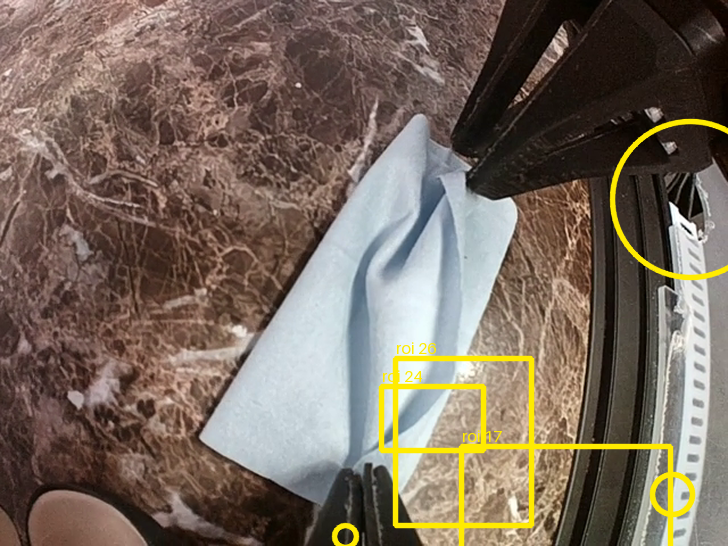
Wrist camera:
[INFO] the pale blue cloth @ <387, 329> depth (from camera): 0.110 meters
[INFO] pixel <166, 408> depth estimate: 0.098 meters
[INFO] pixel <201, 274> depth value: 0.112 meters
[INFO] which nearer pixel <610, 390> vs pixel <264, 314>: pixel <264, 314>
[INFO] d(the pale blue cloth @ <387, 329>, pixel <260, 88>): 0.104 meters
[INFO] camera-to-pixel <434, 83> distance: 0.165 meters
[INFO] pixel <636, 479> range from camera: 0.133 meters
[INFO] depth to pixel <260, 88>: 0.139 meters
